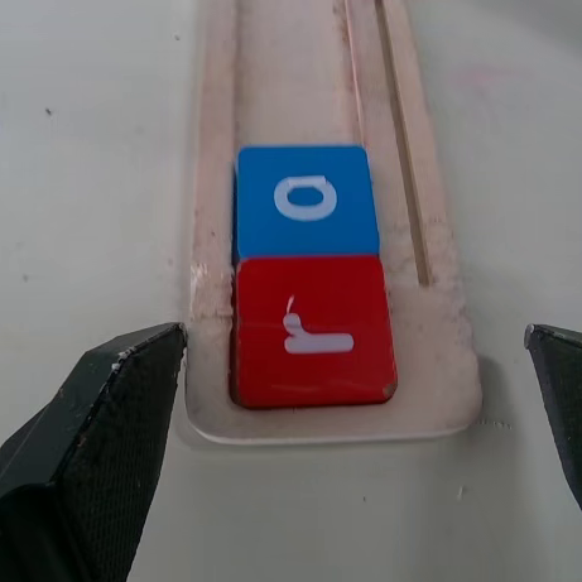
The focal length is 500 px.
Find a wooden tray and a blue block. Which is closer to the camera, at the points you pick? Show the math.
Wooden tray: at (296, 70), depth ≈ 14.2 cm
Blue block: at (304, 198), depth ≈ 11.2 cm
Comparison: 11.2 < 14.2
Closer: blue block
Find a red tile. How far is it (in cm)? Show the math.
Position in the image: (313, 344)
Opposite edges: (235, 333), (389, 330)
Apparent size = √((389 − 235)² + (333 − 330)²) = 154 px
Physical size ≈ 3.1 cm
Depth = focal length × physical size ÷ apparent size = 500 × 3.1 ÷ 154 = 10.1 cm
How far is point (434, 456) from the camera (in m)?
0.10
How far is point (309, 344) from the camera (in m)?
0.10
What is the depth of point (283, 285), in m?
0.10
